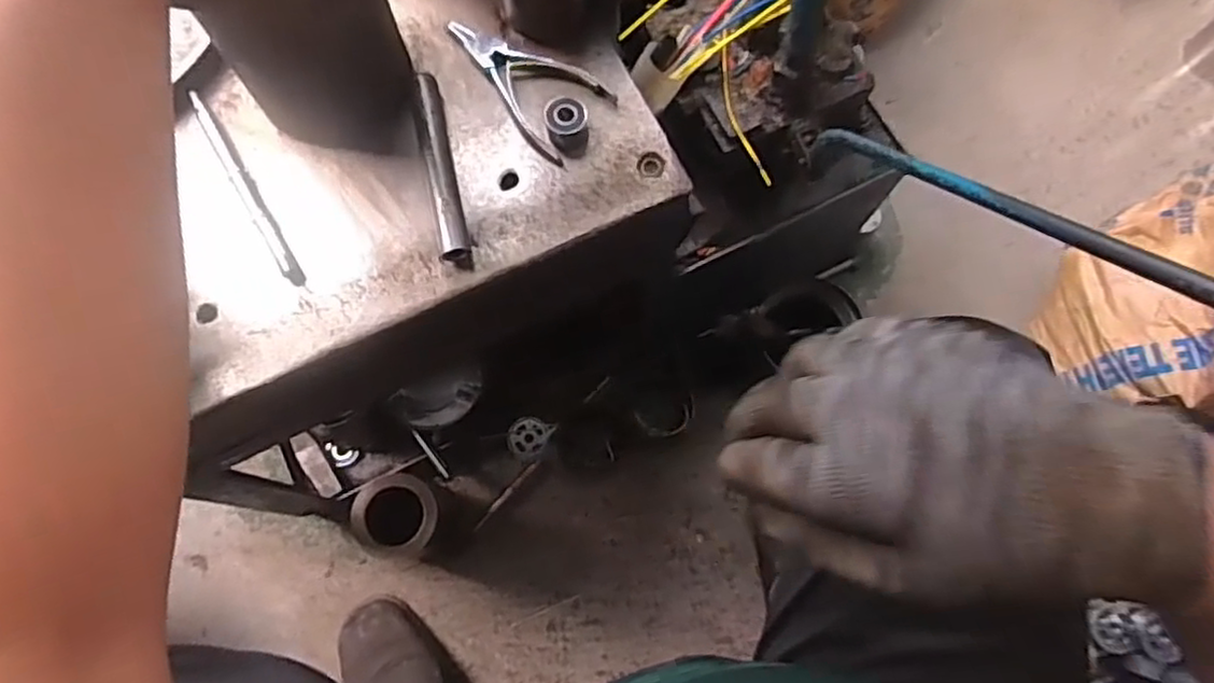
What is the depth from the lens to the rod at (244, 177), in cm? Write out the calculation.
Edge pixels: (190, 90), (301, 286)
Physical span parallel to the image plane ≈ 15.7 cm
Span in pixels = √((301 − 190)² + (286 − 90)²) = 225 px
Focal length ≈ 730 px
Distance = focal length × physical span ÷ span in pixels = 730 × 15.7 ÷ 225 = 50.9 cm
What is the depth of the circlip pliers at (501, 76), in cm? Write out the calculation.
Edge pixels: (447, 24), (616, 100)
Physical span parallel to the image plane ≈ 13.8 cm
Span in pixels = √((616 − 447)² + (100 − 24)²) = 185 px
Distance = focal length × physical span ÷ span in pixels = 730 × 13.8 ÷ 185 = 54.5 cm
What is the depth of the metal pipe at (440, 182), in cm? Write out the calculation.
Edge pixels: (424, 72), (459, 265)
Physical span parallel to the image plane ≈ 13.8 cm
Span in pixels = √((459 − 424)² + (265 − 72)²) = 196 px
Distance = focal length × physical span ÷ span in pixels = 730 × 13.8 ÷ 196 = 51.4 cm
